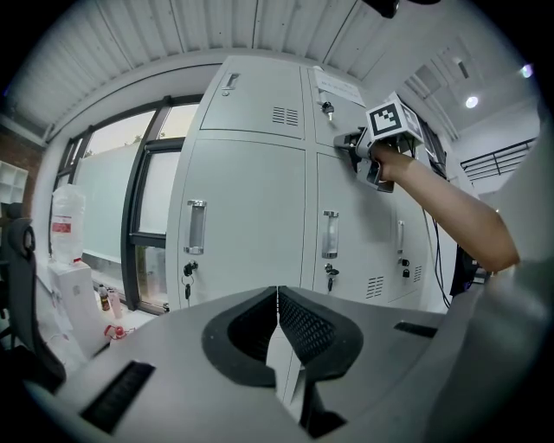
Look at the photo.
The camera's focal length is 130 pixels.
Measured from the camera, point (217,248) is 0.241 m away.
Straight-line distance, point (215,109) to point (196,131): 0.083 m.
The camera is separated from point (340,292) by 0.279 m.
The scene depth at point (196,131) is 0.247 m.
The 3D distance between point (196,131) and point (340,292) comes to 0.520 m.
Of point (229,313) and point (215,109), the one sitting further away is point (215,109).
